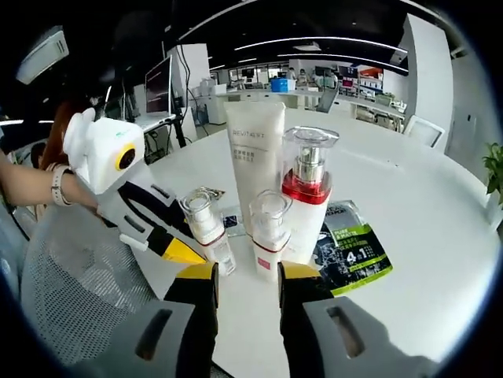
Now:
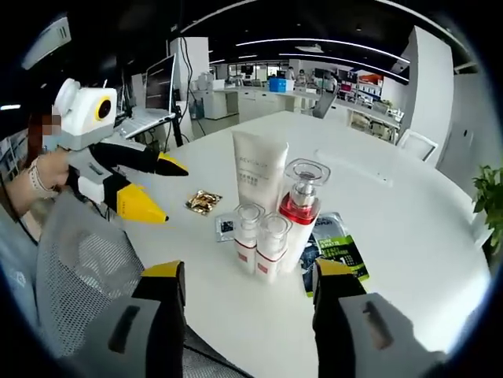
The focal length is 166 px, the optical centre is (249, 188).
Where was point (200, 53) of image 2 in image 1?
[200, 59]
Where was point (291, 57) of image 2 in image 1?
[291, 58]
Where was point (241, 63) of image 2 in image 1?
[242, 67]
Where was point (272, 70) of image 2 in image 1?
[273, 72]
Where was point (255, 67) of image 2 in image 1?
[256, 70]
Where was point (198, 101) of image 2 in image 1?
[201, 108]
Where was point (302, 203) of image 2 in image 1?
[309, 177]
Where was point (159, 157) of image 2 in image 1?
moved
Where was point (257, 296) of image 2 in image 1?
[264, 298]
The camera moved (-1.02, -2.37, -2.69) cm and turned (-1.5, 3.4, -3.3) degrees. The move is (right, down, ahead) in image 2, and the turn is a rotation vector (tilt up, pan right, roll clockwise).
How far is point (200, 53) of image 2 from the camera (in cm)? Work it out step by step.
Match in image 1: (200, 59)
Lens distortion: too large to triangulate
Estimated depth ≈ 300.7 cm
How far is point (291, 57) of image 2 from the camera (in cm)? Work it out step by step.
Match in image 1: (291, 58)
Lens distortion: too large to triangulate
Estimated depth ≈ 405.5 cm
